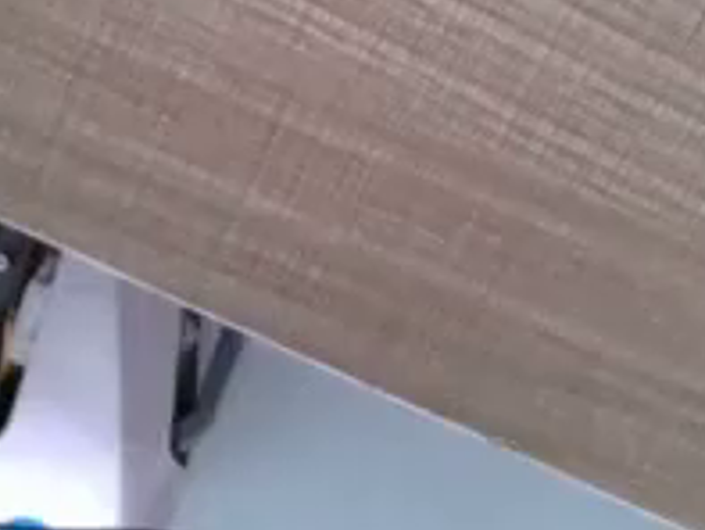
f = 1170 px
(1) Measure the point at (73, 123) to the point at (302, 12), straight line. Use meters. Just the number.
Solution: 0.051
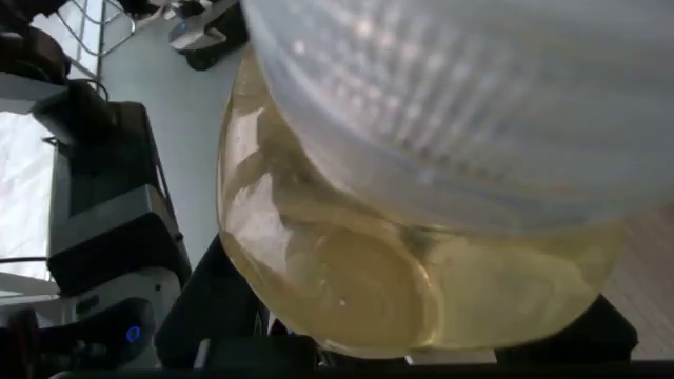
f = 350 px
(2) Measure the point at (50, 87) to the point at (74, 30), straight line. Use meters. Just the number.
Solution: 2.661
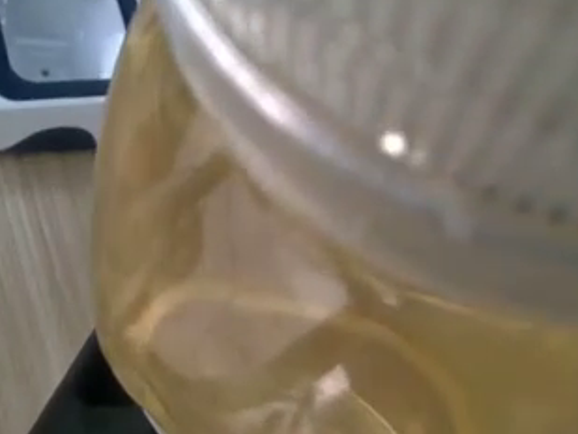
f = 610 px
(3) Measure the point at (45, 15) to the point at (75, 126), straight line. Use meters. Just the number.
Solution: 0.061
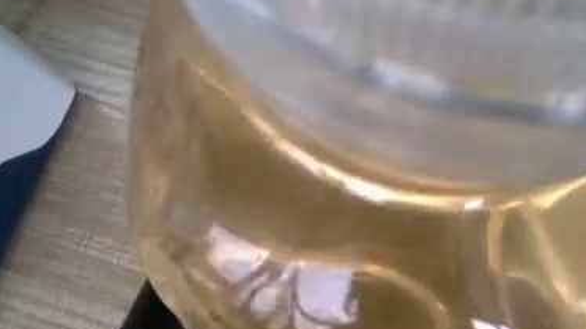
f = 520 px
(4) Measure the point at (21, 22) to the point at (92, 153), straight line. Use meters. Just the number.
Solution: 0.064
